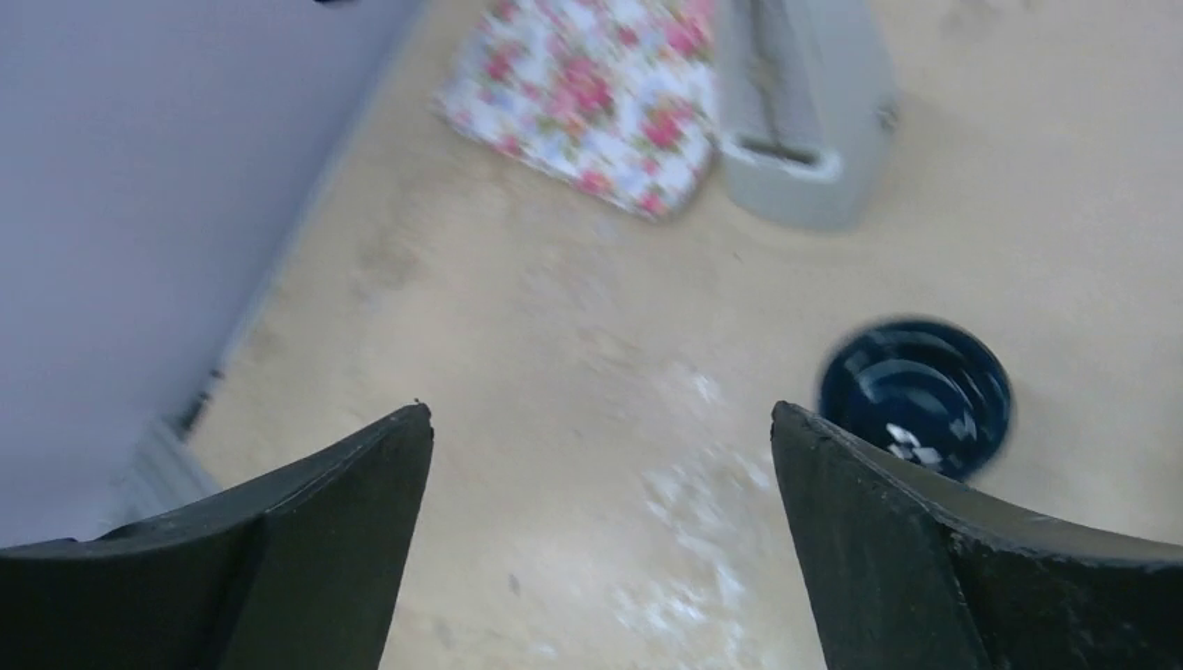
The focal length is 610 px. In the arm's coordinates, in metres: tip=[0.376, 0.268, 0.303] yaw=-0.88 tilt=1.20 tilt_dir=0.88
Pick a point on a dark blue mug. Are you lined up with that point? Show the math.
Dark blue mug: at (914, 380)
Spot straight below the gripper: (786, 520)
Error right in the picture: about 0.085 m
Error up in the picture: about 0.067 m
Picture right, in the arm's axes = (cos(yaw), sin(yaw)) = (cos(-0.88), sin(-0.88)) = (0.637, -0.771)
Picture up, in the arm's axes = (-sin(yaw), cos(yaw)) = (0.771, 0.637)
Move = error right * picture right + error up * picture up = 0.085 * (0.637, -0.771) + 0.067 * (0.771, 0.637) = (0.106, -0.023) m
Goal = tip + move = (0.376, 0.268) + (0.106, -0.023) = (0.482, 0.245) m
Distance to move = sqrt(0.106^2 + (-0.023)^2) = 0.108 m
Lined up (within 0.02 m)? 0.108 >= 0.02, so no
